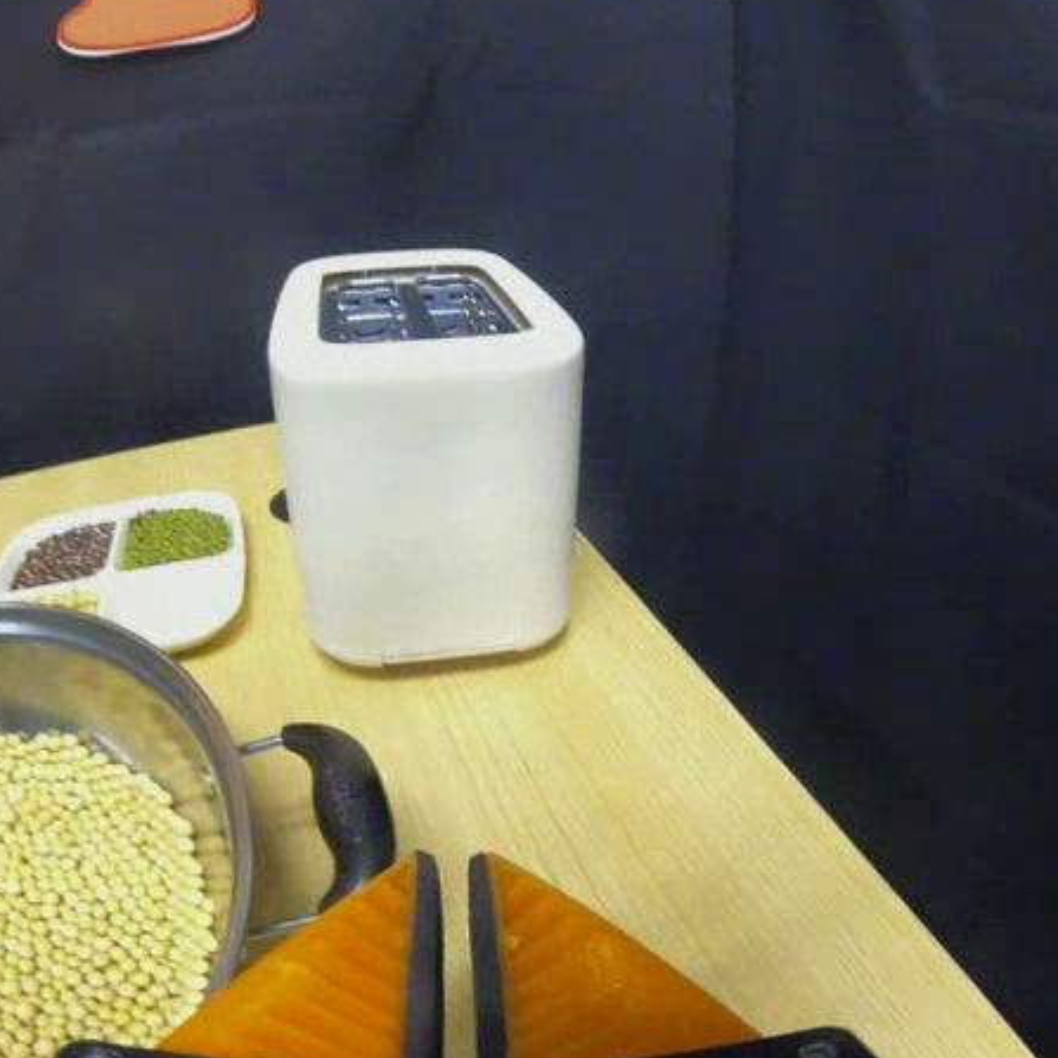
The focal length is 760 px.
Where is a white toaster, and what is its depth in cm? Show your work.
Pixel: (422, 342)
Endpoints: (285, 469), (579, 436)
Size in the image = sqrt((579 - 285)**2 + (469 - 436)**2) = 296 px
True size ~ 11.1 cm
Depth = focal length * true size / size in the image = 760 * 11.1 / 296 = 28.5 cm
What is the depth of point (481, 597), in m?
0.306
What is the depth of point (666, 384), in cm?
76.3
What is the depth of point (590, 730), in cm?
29.3
